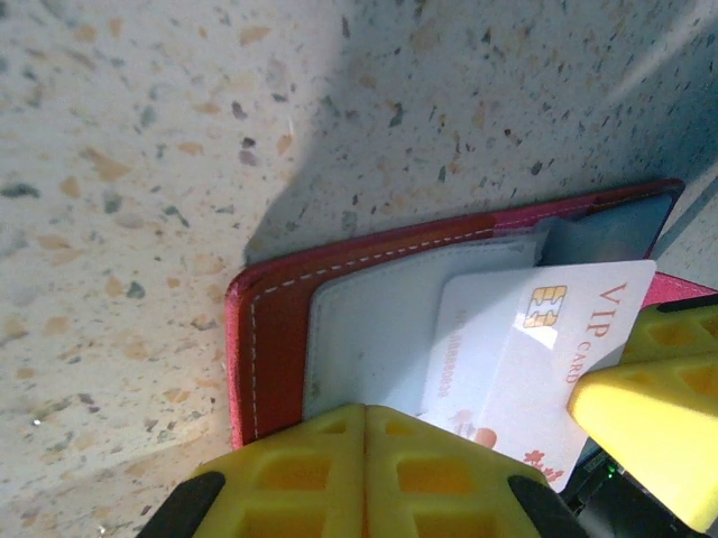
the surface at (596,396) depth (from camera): 0.115 m
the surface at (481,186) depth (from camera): 0.088 m
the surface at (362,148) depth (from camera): 0.066 m
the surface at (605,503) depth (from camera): 0.364 m
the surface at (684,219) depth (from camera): 0.189 m
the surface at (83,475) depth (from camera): 0.065 m
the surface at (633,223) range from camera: 0.131 m
